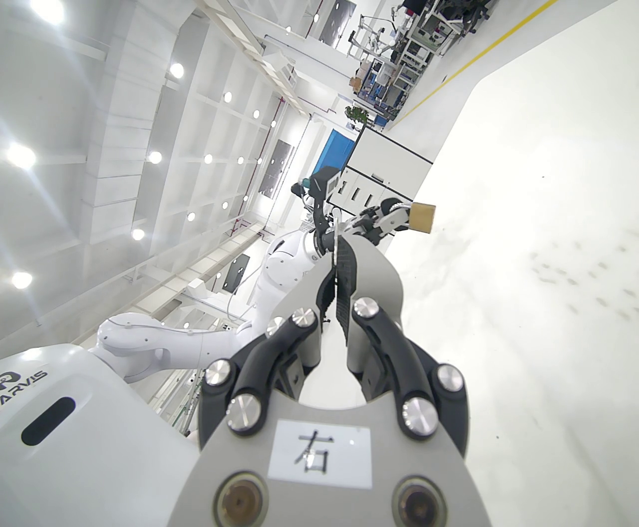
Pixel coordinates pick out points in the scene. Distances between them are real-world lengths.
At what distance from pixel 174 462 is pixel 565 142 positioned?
0.629m

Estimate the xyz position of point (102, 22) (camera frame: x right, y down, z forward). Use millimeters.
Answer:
(-2041, -2235, 2093)

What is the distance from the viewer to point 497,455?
7.21 inches

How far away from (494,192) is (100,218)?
159.78 inches

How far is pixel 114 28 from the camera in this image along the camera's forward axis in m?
2.230

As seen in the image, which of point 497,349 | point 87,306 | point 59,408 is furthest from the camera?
point 87,306

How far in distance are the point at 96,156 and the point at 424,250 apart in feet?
12.084

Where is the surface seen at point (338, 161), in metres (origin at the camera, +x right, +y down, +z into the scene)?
(0.216, -0.762, 2.045)

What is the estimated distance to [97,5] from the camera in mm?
1968

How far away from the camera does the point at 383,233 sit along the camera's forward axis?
357mm

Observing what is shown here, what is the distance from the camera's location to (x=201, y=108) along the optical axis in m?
3.733

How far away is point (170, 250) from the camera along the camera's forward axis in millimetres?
4490

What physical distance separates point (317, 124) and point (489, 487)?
20.509 ft

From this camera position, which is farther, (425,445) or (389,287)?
(389,287)

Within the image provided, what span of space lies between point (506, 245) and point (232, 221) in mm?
6045

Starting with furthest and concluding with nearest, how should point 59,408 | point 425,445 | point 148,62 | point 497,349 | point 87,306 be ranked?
point 87,306 → point 148,62 → point 59,408 → point 497,349 → point 425,445

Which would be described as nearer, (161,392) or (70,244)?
(70,244)

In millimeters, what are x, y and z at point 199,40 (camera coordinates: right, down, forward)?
(-1527, -2863, 3127)

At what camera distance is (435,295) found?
365 mm

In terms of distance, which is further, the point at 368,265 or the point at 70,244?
the point at 70,244

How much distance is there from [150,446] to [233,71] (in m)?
5.065

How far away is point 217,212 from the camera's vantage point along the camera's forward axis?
5.434 metres

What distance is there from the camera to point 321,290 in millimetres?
104
